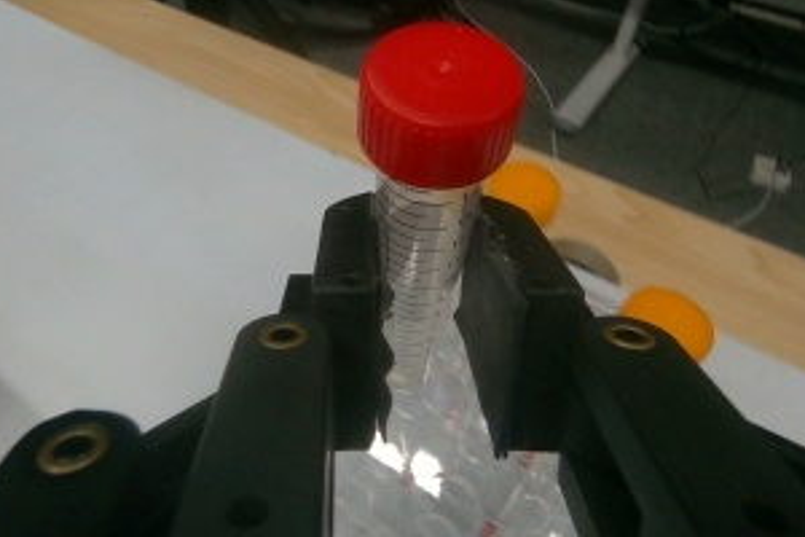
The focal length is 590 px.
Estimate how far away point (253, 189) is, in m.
0.338
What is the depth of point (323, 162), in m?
0.354
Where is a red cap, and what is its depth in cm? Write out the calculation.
Location: (441, 73)
Edges: (418, 186), (456, 24)
Apparent size = √((456 − 418)² + (186 − 24)²) = 166 px
True size ≈ 2.0 cm
Distance = focal length × true size / apparent size = 590 × 2.0 / 166 = 7.1 cm
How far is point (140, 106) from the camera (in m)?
0.391
